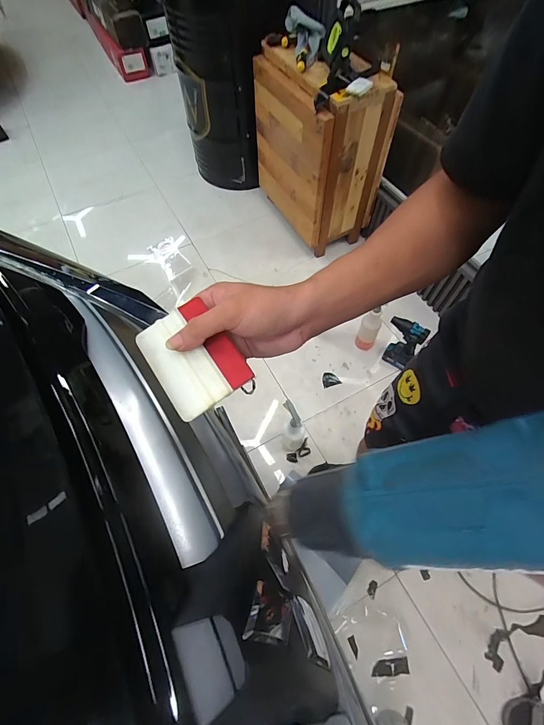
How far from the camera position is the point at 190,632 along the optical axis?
0.848 ft

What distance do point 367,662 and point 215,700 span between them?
3.603 ft

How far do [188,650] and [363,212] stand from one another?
181.9 centimetres

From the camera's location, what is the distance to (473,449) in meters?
0.18

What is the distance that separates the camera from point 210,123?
182.0 cm

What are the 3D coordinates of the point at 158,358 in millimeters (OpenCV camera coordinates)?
(-105, -4, 313)

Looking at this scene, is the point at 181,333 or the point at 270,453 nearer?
the point at 181,333

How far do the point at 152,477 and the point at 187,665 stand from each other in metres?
0.16

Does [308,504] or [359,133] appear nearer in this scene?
[308,504]

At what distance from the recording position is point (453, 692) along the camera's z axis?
1003mm

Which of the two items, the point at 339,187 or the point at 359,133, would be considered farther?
the point at 339,187

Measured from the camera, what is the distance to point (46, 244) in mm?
2106

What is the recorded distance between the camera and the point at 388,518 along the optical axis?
0.19 meters

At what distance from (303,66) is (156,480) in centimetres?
154.8

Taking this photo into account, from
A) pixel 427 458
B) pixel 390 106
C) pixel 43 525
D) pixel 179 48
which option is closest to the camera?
pixel 427 458

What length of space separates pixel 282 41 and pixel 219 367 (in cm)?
164.8

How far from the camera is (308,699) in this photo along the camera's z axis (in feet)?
0.97

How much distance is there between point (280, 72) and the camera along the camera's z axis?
137.9cm

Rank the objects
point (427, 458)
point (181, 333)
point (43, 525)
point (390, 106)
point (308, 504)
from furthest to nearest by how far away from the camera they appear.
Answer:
point (390, 106)
point (43, 525)
point (181, 333)
point (308, 504)
point (427, 458)

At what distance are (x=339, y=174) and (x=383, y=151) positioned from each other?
217 mm

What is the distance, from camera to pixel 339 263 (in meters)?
0.34

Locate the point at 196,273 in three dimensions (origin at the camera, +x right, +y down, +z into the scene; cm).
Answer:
(-39.7, -46.8, 175.8)

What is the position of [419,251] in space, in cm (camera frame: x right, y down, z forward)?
(14.9, -11.2, 34.0)
